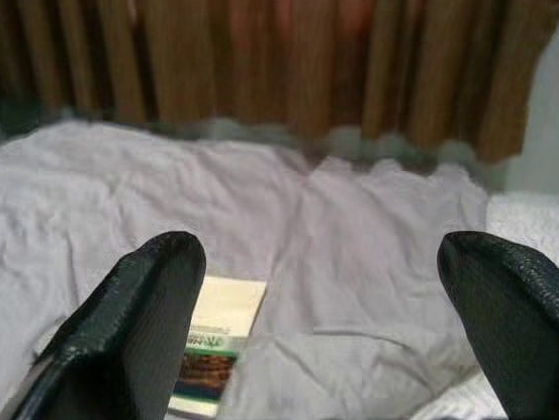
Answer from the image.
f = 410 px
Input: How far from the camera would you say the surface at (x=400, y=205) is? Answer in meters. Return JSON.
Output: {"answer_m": 0.865}
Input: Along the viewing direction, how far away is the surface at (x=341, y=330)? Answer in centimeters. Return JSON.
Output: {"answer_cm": 48.8}
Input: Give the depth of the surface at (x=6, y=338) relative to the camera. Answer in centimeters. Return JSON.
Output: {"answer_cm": 52.8}
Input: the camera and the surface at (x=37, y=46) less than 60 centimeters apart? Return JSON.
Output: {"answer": false}
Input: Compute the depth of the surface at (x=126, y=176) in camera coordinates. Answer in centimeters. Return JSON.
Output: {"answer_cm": 96.4}
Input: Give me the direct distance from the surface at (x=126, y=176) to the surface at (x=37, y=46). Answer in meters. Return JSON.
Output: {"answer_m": 0.518}
